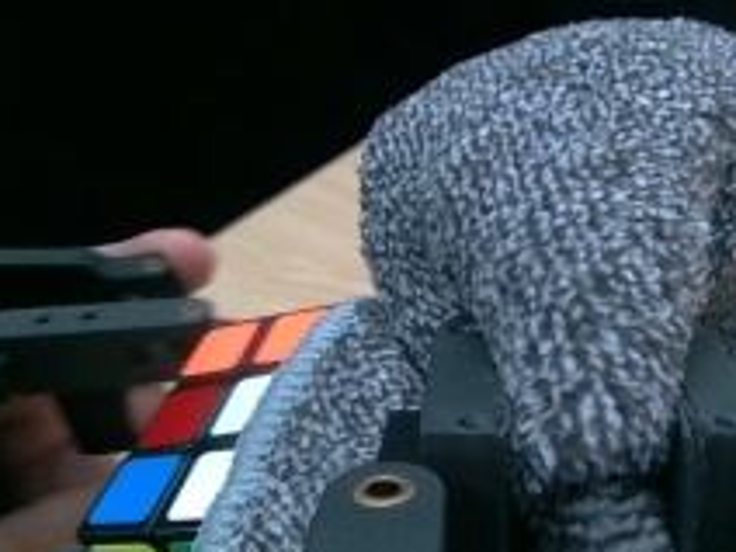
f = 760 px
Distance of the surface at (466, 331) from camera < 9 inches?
yes

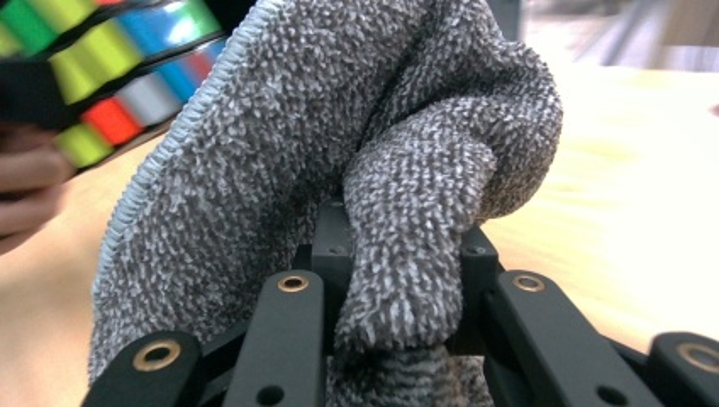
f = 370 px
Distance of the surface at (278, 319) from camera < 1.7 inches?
no

